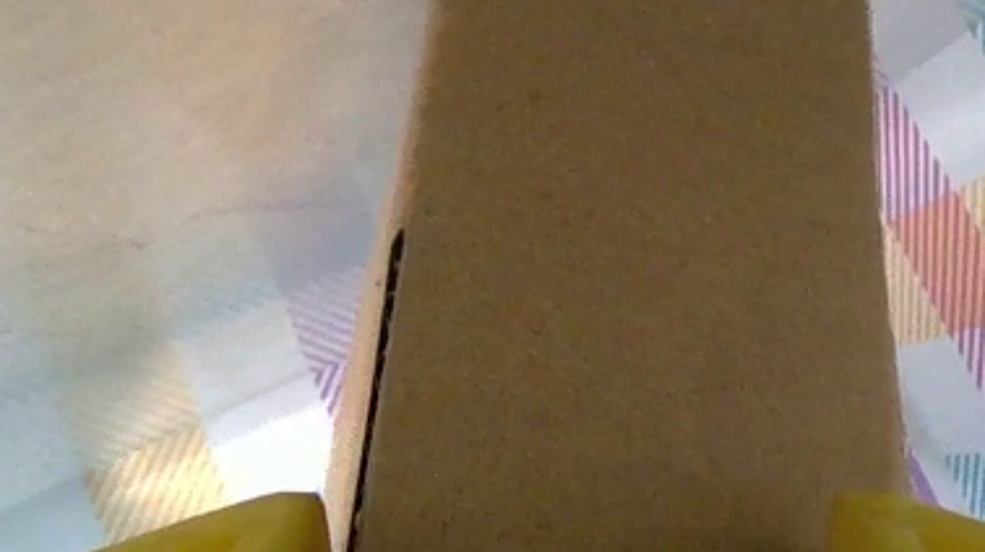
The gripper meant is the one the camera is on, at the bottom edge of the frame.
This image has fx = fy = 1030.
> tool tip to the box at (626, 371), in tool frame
5 millimetres to the right; 10 millimetres up; 13 millimetres forward
